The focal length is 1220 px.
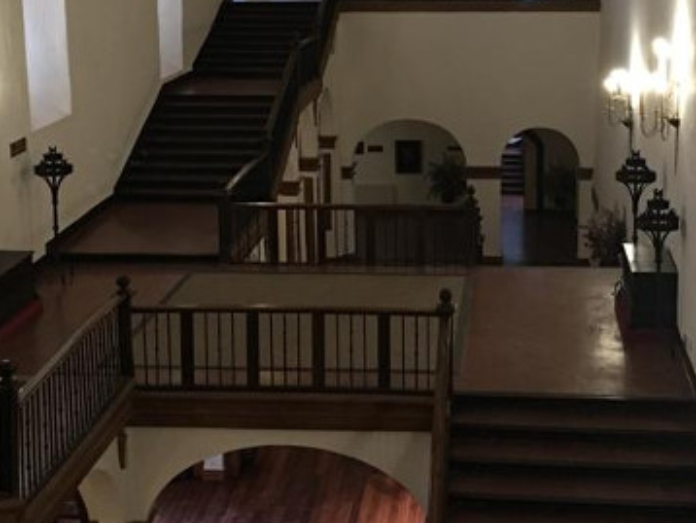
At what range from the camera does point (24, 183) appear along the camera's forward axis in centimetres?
1327

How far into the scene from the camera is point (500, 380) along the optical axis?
36.0ft

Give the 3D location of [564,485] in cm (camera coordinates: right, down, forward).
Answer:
(175, 179, 1003)

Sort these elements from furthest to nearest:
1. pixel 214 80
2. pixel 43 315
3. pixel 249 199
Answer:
pixel 214 80
pixel 249 199
pixel 43 315

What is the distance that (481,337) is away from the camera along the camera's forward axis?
12108 mm

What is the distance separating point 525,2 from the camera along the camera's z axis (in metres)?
21.5

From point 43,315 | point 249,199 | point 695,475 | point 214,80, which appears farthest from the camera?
point 214,80

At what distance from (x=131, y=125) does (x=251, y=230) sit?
3.62 m

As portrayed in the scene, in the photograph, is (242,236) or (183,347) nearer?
(183,347)

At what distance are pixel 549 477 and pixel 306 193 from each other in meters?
11.7

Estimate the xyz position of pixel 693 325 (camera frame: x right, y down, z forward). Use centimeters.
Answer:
(302, 56, 1072)

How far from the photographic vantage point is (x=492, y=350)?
11.7 m

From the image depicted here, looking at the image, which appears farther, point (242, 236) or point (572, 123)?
point (572, 123)

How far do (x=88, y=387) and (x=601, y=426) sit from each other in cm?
422

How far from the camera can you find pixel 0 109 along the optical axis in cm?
1260

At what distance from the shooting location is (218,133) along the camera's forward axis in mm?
17464

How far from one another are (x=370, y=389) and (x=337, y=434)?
0.54 m

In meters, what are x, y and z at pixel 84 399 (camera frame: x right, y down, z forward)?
(-2.05, 1.06, 9.77)

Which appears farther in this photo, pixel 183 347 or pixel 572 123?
pixel 572 123

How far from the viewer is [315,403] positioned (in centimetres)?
1103

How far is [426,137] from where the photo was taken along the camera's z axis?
2873 cm

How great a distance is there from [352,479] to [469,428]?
19.8 feet

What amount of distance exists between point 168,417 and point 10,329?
1.75 metres
